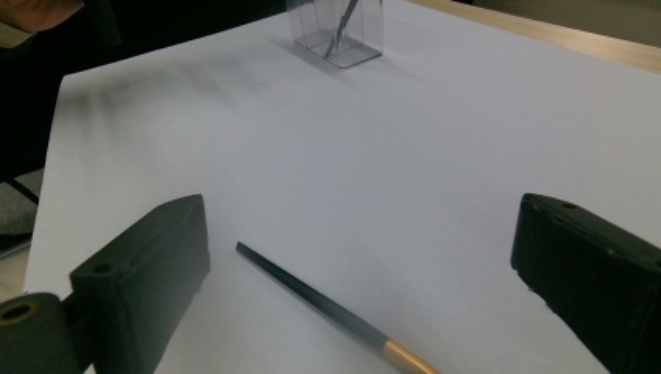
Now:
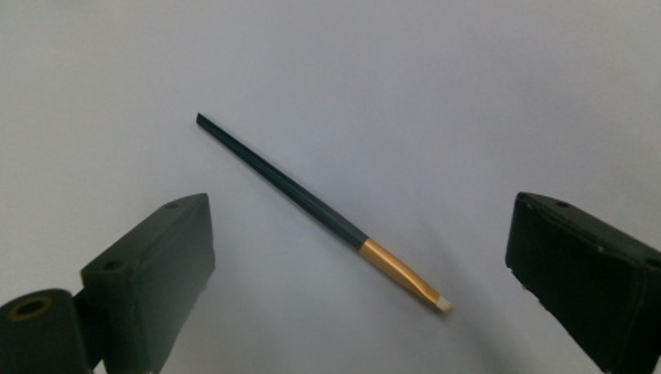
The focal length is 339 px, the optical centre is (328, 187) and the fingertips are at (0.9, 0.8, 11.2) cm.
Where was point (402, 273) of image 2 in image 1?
[422, 368]
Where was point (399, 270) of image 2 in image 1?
[420, 366]
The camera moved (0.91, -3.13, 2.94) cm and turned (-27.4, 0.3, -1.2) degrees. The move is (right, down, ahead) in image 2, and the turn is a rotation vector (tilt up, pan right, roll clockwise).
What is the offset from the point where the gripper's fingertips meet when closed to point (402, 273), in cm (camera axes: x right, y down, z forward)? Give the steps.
Match in image 1: (422, 368)
Lens distortion: small
Corrected for the turn = (422, 368) rotated by (27.4, -0.3, 1.2) degrees = (407, 193)
Parallax in y = 193 - 273 = -80 px
Pixels from centre = 193 - 187 = 6 px
Depth = (focal length × move down - pixels from centre × move ahead) / parallax = (339 × (-3.13) - 6 × 2.94) / (-80) = (-1061.07 - 17.64) / (-80) = -1078.71 / (-80) = 13.5 cm
Right of the camera = (x - centre x) × depth / focal length = (402 - 328) × 13.5 / 339 = 2.9 cm
Down from the camera = (y - centre y) × depth / focal length = (273 - 187) × 13.5 / 339 = 3.4 cm
From the fingertips = (right, down, depth) - fingertips = (2.9, 3.4, 13.5) - (0.9, 0.8, 11.2) = (2.0, 2.6, 2.3) cm
Between the fingers? no
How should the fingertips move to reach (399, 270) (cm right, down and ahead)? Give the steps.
Match in image 1: (420, 366)
Lens distortion: small
Corrected for the turn = (420, 366) rotated by (27.4, -0.3, 1.2) degrees = (406, 191)
Parallax in y = 191 - 270 = -79 px
Pixels from centre = 191 - 187 = 4 px
Depth = (focal length × move down - pixels from centre × move ahead) / parallax = (339 × (-3.13) - 4 × 2.94) / (-79) = (-1061.07 - 11.76) / (-79) = -1072.83 / (-79) = 13.6 cm
Right of the camera = (x - centre x) × depth / focal length = (399 - 328) × 13.6 / 339 = 2.8 cm
Down from the camera = (y - centre y) × depth / focal length = (270 - 187) × 13.6 / 339 = 3.3 cm
From the fingertips = (right, down, depth) - fingertips = (2.8, 3.3, 13.6) - (0.9, 0.8, 11.2) = (1.9, 2.5, 2.4) cm
Between the fingers? no
